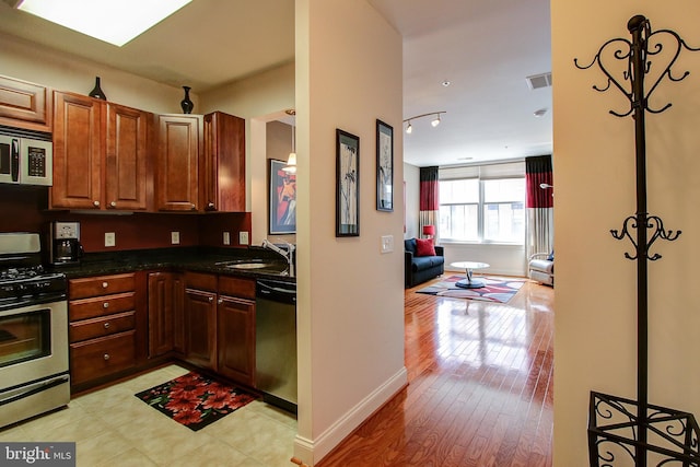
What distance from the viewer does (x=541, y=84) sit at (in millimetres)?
3404

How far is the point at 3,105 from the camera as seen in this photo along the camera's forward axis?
2.20 m

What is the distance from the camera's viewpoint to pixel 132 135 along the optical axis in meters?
2.87

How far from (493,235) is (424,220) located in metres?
1.69

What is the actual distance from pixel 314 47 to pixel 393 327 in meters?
1.91

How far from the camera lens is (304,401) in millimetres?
1775

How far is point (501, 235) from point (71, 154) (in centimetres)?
790

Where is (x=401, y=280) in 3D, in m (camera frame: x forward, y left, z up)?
(2.66, -0.41, -0.37)

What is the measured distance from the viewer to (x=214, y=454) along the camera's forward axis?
5.96 ft

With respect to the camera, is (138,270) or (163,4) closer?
(163,4)

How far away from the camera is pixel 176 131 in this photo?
3.06m

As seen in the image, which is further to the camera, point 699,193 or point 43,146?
point 43,146

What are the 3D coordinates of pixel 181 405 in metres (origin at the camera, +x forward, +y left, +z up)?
(2.29, 1.16, -1.17)

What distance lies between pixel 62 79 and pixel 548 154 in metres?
7.94

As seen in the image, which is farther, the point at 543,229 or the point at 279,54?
the point at 543,229

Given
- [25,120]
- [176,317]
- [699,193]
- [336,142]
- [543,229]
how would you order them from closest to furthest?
[699,193]
[336,142]
[25,120]
[176,317]
[543,229]

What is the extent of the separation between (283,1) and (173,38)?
3.24ft

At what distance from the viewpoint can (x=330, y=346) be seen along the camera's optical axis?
189 cm

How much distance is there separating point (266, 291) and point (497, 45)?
259cm

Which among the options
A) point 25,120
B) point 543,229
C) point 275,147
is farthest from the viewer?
point 543,229

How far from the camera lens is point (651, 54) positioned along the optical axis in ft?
3.58

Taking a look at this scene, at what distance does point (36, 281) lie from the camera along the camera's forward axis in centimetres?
216

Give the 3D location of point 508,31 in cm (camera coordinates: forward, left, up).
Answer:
(247, -117, 149)
